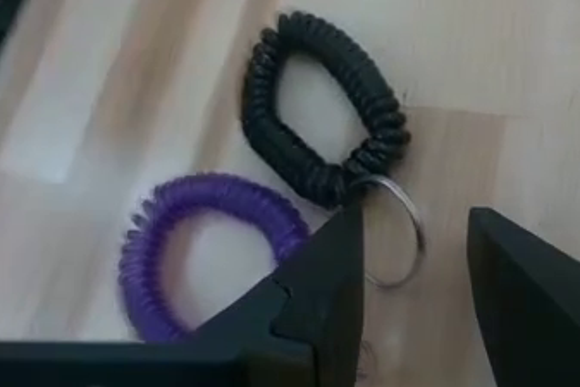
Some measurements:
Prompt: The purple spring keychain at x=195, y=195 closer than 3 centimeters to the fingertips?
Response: No

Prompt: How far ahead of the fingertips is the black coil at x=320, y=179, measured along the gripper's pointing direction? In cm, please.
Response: About 2.1 centimeters.

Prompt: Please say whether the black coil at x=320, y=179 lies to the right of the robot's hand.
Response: No

